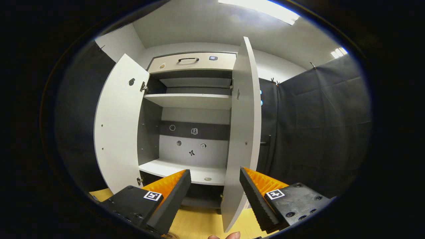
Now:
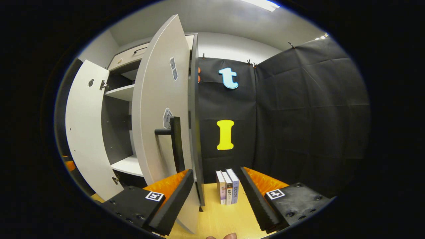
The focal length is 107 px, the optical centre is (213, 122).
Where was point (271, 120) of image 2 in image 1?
[289, 137]
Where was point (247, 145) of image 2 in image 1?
[265, 159]
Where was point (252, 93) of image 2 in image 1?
[274, 111]
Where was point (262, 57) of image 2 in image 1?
[284, 75]
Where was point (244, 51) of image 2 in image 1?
[269, 68]
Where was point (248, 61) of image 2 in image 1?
[272, 80]
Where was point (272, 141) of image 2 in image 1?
[288, 156]
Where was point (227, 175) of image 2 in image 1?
hidden
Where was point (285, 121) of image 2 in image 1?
[301, 139]
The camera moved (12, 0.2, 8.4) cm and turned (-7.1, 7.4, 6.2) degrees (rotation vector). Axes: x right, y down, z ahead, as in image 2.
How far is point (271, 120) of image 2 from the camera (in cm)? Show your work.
Match in image 1: (289, 137)
Lens distortion: too large to triangulate
Estimated depth ~ 84.5 cm
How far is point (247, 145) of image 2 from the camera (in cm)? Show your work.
Match in image 1: (265, 159)
Lens distortion: too large to triangulate
Estimated depth ~ 102.2 cm
